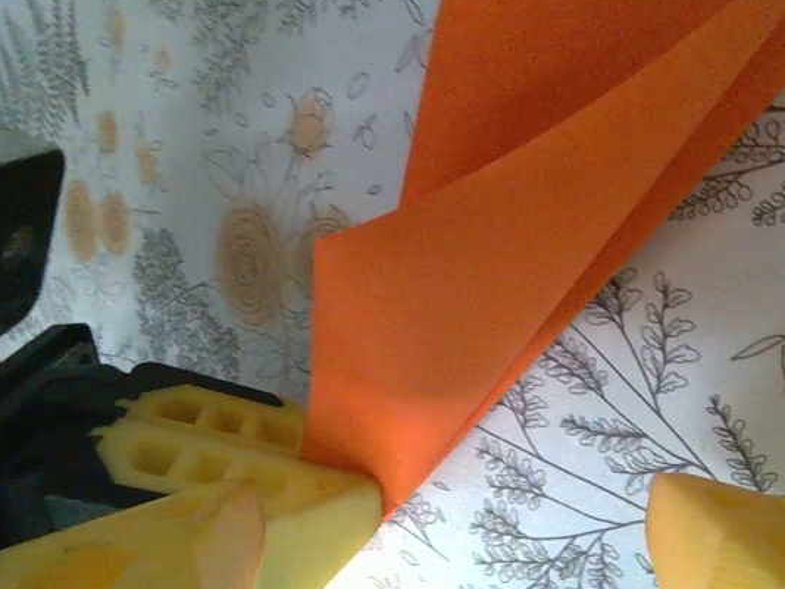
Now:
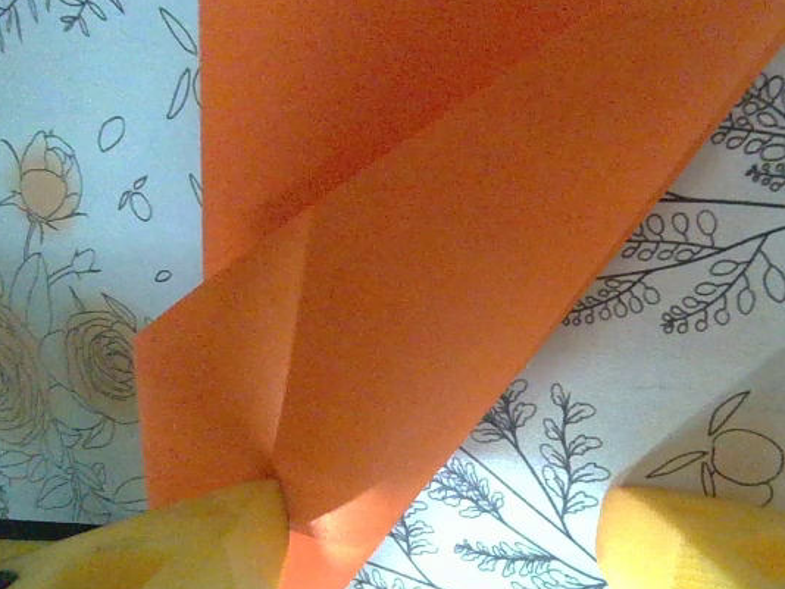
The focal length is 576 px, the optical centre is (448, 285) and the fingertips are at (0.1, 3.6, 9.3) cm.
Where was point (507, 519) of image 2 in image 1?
[608, 396]
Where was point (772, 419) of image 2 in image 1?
out of view
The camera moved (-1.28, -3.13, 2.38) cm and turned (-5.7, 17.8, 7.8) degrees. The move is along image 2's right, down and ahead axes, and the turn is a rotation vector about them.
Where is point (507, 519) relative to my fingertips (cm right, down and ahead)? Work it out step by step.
In image 1: (608, 396)
Lens distortion: small
Corrected for the turn = (608, 396) rotated by (5.7, -17.8, -7.8) degrees = (434, 325)
Shift in y = 325 − 519 = -194 px
Pixels from centre = 325 − 285 = 40 px
Depth = (focal length × move down − pixels from centre × move ahead) ÷ shift = (576 × (-3.13) − 40 × 2.38) ÷ (-194) = (-1802.88 − 95.2) ÷ (-194) = -1898.08 ÷ (-194) = 9.8 cm
Right of the camera = (x − centre x) × depth ÷ focal length = (507 − 448) × 9.8 ÷ 576 = 1.0 cm
Down from the camera = (y − centre y) × depth ÷ focal length = (519 − 285) × 9.8 ÷ 576 = 4.0 cm
From the fingertips = (right, down, depth) − fingertips = (1.0, 4.0, 9.8) − (0.1, 3.6, 9.3) = (0.9, 0.4, 0.5) cm
Between the fingers? yes
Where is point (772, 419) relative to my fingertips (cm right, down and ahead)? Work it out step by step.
In image 1: out of view, so can't triangulate
Depth ≈ 7.8 cm
Right of the camera = (x − centre x) × depth ÷ focal length = (772 − 448) × 7.8 ÷ 576 = 4.4 cm
Down from the camera = (y − centre y) × depth ÷ focal length = (419 − 285) × 7.8 ÷ 576 = 1.8 cm
From the fingertips = (right, down, depth) − fingertips = (4.4, 1.8, 7.8) − (0.1, 3.6, 9.3) = (4.3, -1.8, -1.5) cm
Between the fingers? no
